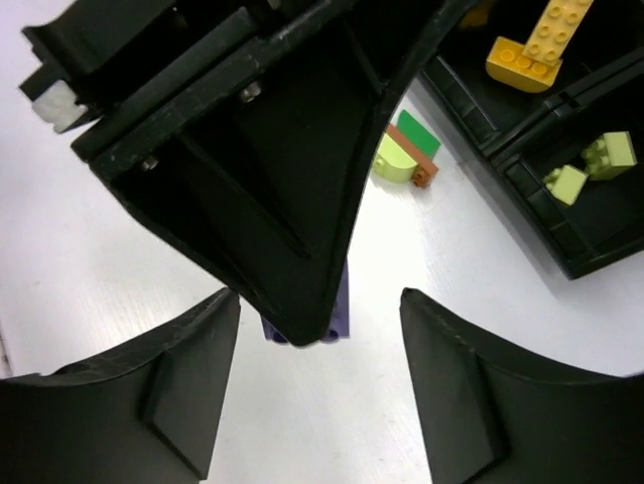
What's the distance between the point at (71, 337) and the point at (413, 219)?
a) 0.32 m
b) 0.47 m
a

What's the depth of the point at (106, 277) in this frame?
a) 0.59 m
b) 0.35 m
b

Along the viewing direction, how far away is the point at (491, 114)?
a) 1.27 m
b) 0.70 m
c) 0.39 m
c

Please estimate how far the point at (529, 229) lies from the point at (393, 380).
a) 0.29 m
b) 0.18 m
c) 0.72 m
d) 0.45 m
b

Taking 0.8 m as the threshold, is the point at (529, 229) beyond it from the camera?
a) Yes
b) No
b

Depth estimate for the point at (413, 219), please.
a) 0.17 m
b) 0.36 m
b

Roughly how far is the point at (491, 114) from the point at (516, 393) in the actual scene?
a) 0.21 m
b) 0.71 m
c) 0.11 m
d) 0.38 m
d

